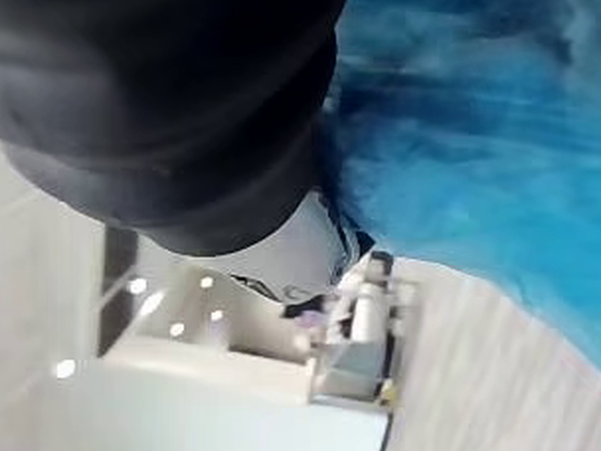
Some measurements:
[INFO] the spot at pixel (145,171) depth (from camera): 7.8 cm
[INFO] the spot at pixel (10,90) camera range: 6.9 cm
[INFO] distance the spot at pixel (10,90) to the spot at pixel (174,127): 1.7 cm
